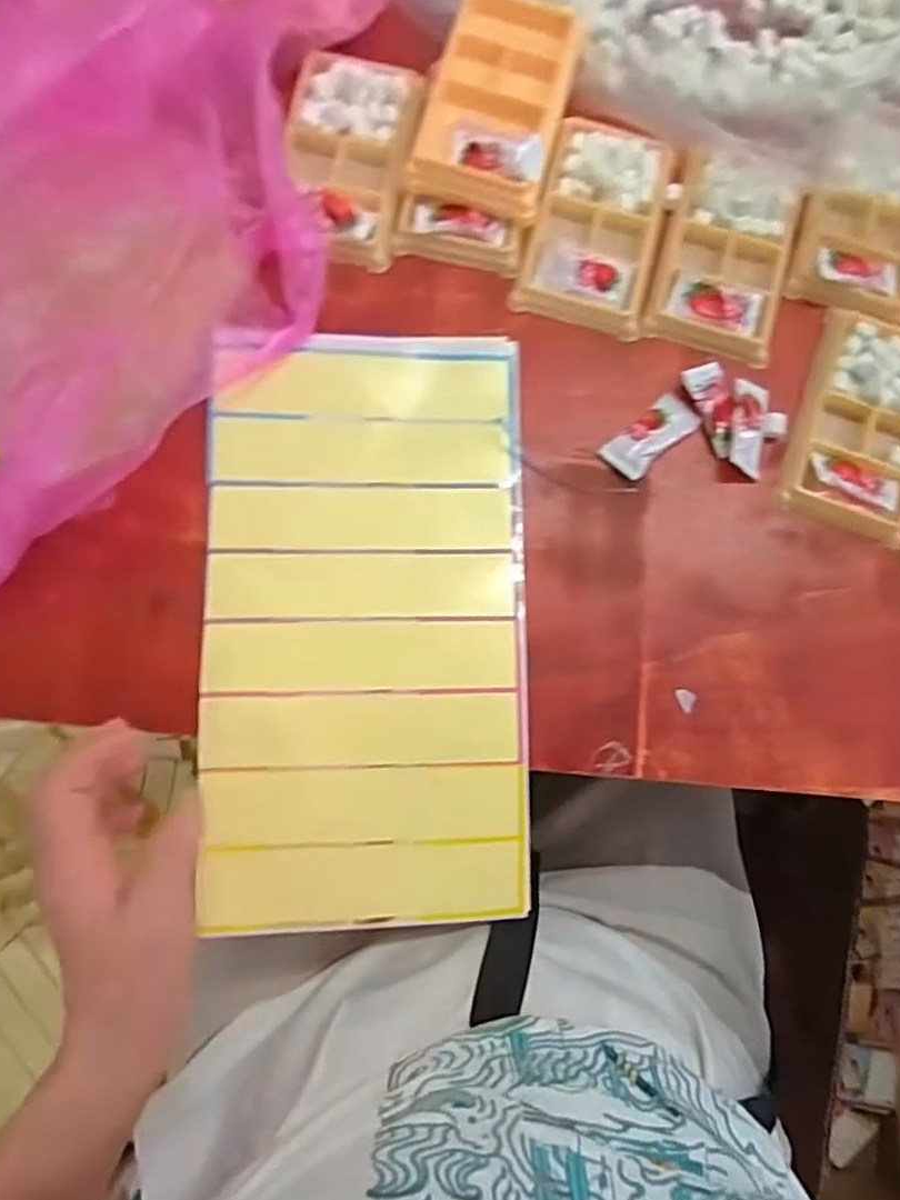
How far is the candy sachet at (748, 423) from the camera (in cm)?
43.0
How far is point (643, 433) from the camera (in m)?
0.422
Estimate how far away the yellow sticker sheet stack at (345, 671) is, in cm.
40.4
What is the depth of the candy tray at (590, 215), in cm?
44.0
